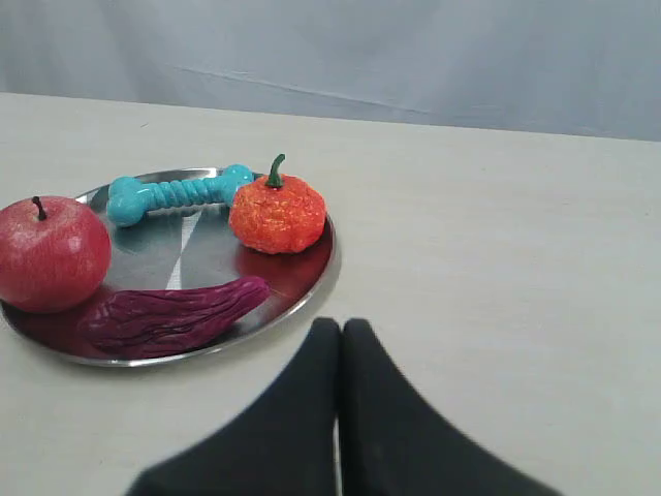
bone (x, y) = <178, 195>
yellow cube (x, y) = no yellow cube visible
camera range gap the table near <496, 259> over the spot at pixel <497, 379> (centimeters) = 10
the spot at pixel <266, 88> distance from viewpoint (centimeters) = 111
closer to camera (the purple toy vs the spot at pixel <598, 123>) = purple toy
